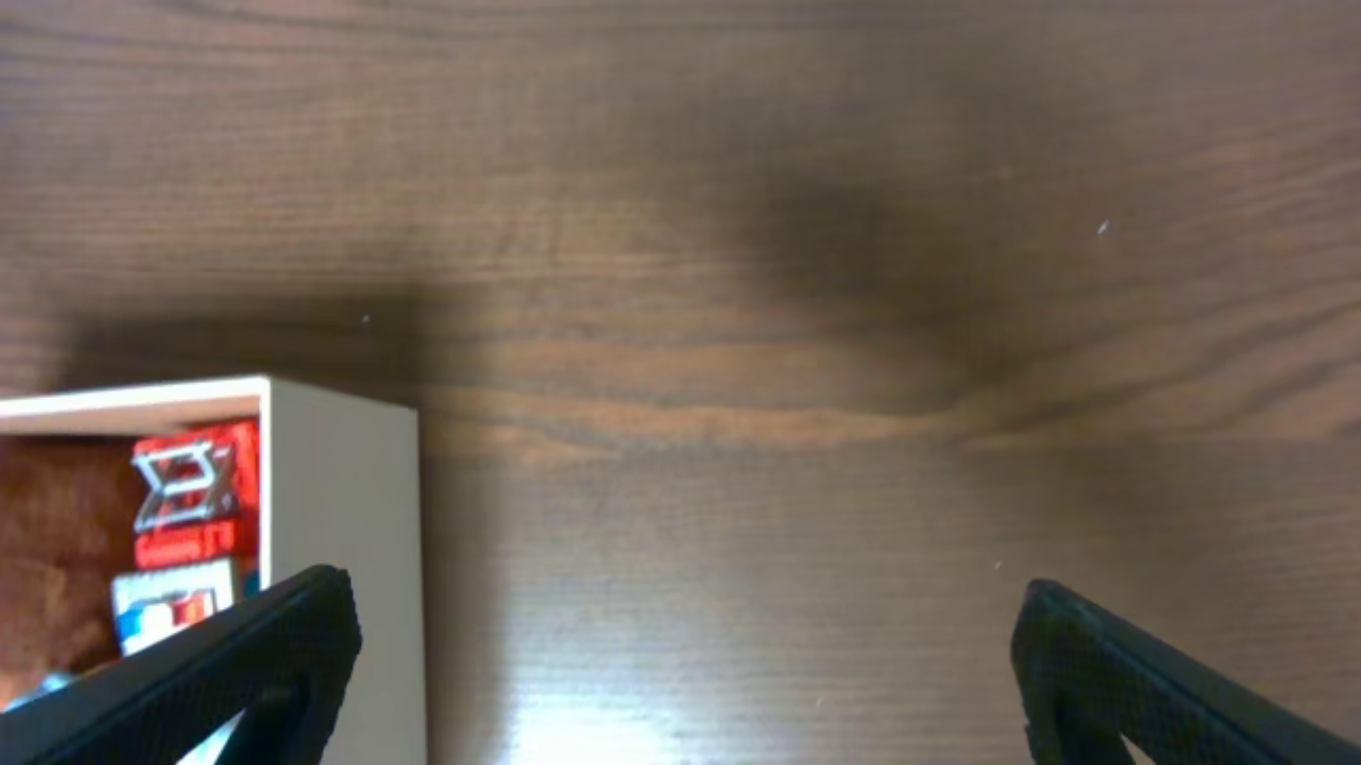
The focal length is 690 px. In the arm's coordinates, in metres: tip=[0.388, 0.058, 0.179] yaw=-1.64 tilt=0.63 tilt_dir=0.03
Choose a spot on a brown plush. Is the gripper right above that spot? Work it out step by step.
Brown plush: at (73, 489)
Going straight down, the gripper lands at: (710, 557)
Offset right in the image ≈ -0.222 m
Offset up in the image ≈ 0.024 m
Image right, in the arm's axes = (cos(yaw), sin(yaw)) = (cos(-1.64), sin(-1.64)) = (-0.069, -0.998)
Image up, in the arm's axes = (-sin(yaw), cos(yaw)) = (0.998, -0.069)
Move = offset right × image right + offset up × image up = -0.222 × (-0.069, -0.998) + 0.024 × (0.998, -0.069) = (0.039, 0.220) m
Goal = tip + move = (0.388, 0.058) + (0.039, 0.220) = (0.427, 0.278) m
Length of the move = √(0.039² + 0.220²) = 0.223 m
Lined up (within 0.02 m)? 0.223 ≥ 0.02, so no
